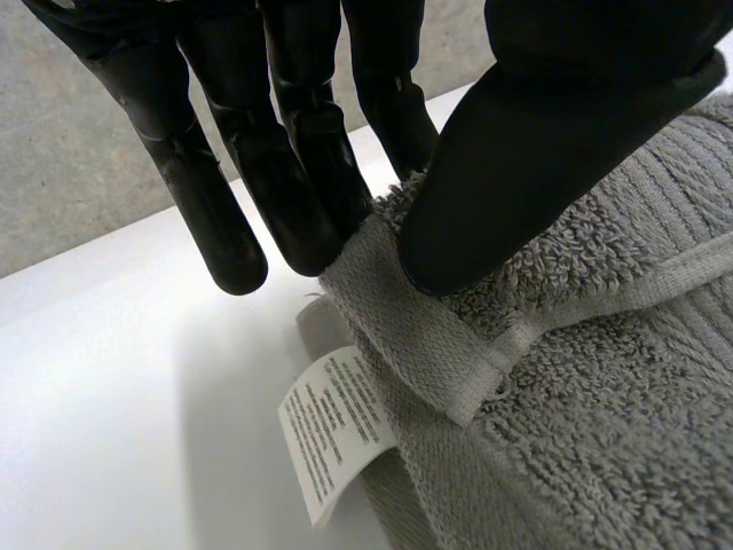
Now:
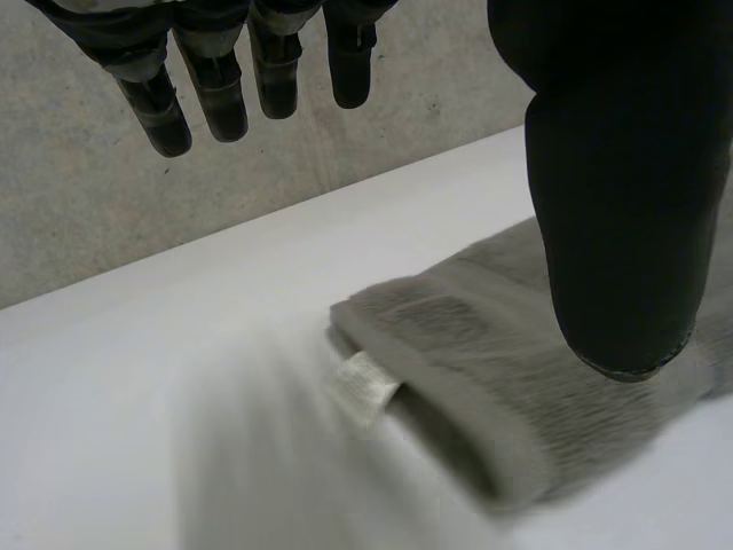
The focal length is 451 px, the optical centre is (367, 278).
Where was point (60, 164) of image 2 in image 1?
[41, 88]
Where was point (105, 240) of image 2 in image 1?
[110, 189]
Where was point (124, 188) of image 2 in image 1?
[128, 120]
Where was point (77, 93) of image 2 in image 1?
out of view
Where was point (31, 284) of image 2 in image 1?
[22, 250]
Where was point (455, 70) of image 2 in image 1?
out of view
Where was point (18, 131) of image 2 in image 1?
out of view
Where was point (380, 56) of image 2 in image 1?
out of view
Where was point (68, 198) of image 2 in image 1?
[57, 135]
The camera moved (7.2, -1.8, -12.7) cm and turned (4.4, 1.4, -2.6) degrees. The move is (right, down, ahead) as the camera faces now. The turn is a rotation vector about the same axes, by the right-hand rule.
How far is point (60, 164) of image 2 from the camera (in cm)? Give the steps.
In image 1: (41, 88)
Lens distortion: small
With the camera's turn undone = (41, 88) rotated by (-4.4, -1.4, 2.6) degrees = (42, 110)
Parallax in y = 110 - 164 = -54 px
Pixels from centre = 110 - 278 = -168 px
Depth = (focal length * move down - pixels from centre * move ahead) / parallax = (451 * (-1.8) - (-168) * (-12.7)) / (-54) = (-811.8 - 2133.6) / (-54) = -2945.4 / (-54) = 54.5 cm
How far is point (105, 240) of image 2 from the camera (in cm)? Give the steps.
In image 1: (110, 189)
Lens distortion: small
With the camera's turn undone = (110, 189) rotated by (-4.4, -1.4, 2.6) degrees = (102, 212)
Parallax in y = 212 - 240 = -28 px
Pixels from centre = 212 - 278 = -66 px
Depth = (focal length * move down - pixels from centre * move ahead) / parallax = (451 * (-1.8) - (-66) * (-12.7)) / (-28) = (-811.8 - 838.2) / (-28) = -1650 / (-28) = 58.9 cm
